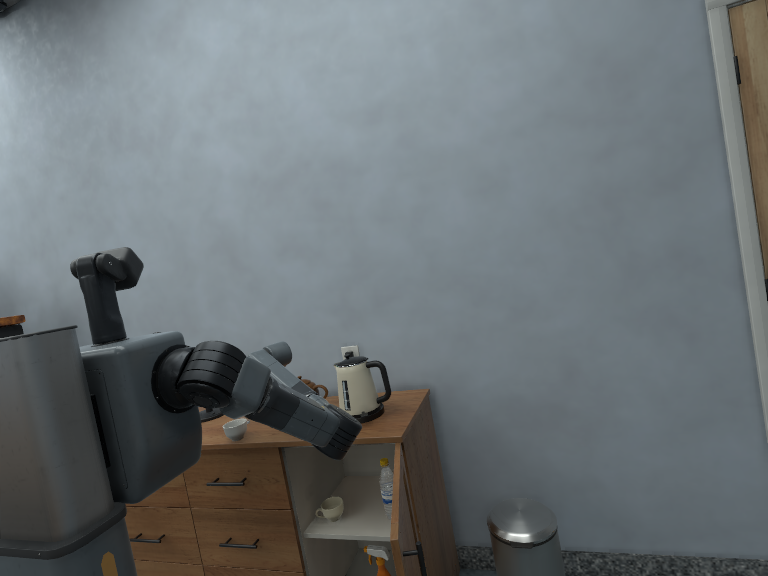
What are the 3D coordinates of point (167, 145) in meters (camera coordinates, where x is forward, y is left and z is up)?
(2.041, 1.098, 0.723)

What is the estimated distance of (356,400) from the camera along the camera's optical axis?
1.48m

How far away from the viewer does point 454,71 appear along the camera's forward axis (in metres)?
1.58

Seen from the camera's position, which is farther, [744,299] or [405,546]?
[744,299]

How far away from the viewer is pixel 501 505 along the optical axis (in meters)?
1.55

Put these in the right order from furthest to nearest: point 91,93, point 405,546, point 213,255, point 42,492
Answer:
point 91,93, point 213,255, point 405,546, point 42,492

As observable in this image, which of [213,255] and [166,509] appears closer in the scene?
[166,509]

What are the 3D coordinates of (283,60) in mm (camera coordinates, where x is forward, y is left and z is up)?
(1801, 450, 1019)

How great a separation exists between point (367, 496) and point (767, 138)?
1.93 meters

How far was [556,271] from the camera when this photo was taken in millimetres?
1545

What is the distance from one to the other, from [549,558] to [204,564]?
4.372ft

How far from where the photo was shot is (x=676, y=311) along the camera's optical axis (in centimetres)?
143.8

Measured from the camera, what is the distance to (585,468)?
1.58 m

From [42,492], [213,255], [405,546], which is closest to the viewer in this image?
[42,492]

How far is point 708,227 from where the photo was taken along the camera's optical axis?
4.541 ft

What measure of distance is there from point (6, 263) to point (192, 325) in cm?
144.5

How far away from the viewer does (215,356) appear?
30.36 inches

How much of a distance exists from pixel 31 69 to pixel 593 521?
3.62 metres

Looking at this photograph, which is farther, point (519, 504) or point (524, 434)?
point (524, 434)

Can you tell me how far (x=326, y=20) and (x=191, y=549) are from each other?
2279 mm

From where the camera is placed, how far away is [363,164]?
5.698 ft

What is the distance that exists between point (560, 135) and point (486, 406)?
110.1cm

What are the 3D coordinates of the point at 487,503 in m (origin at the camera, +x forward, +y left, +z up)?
(1.720, -0.443, -0.921)
